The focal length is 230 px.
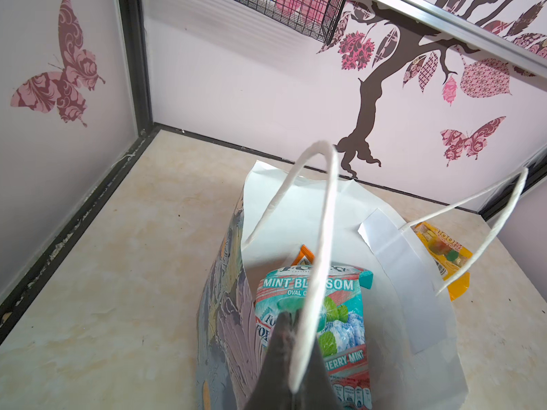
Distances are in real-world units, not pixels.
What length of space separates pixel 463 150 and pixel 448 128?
113mm

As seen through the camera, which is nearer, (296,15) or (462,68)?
(296,15)

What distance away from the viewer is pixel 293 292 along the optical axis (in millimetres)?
239

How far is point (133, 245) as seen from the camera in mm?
412

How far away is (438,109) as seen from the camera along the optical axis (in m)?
0.605

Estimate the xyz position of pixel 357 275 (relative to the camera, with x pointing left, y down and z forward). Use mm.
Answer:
(-89, 69, 237)

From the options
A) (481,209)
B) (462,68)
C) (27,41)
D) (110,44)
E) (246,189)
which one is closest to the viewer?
(246,189)

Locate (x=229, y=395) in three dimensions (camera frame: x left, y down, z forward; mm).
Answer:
(29, 120, 163)

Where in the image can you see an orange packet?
[305, 253]

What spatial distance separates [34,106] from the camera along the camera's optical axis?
34.8cm

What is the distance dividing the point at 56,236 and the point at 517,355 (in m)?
0.931

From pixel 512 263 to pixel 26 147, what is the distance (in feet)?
3.786

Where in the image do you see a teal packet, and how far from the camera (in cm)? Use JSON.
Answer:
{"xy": [343, 319], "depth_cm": 21.0}

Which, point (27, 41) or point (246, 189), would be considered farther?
point (27, 41)

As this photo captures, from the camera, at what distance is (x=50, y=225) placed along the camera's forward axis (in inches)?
16.87

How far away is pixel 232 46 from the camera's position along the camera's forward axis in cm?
52.5

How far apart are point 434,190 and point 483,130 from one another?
0.742 feet

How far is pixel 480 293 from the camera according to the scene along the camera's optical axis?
545 mm

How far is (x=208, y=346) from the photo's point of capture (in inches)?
9.02
